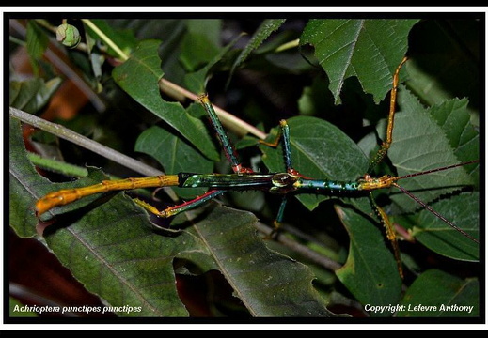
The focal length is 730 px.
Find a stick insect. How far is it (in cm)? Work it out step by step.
Location: (264, 181)
Endpoints: (39, 200), (471, 162)
Size in the image = √((471 − 39)² + (200 − 162)²) = 434 px
Real size ≈ 15.2 cm
Depth = focal length × real size / size in the image = 730 × 15.2 / 434 = 25.6 cm
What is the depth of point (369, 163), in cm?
25.6
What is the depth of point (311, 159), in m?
0.259
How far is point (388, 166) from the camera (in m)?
0.261
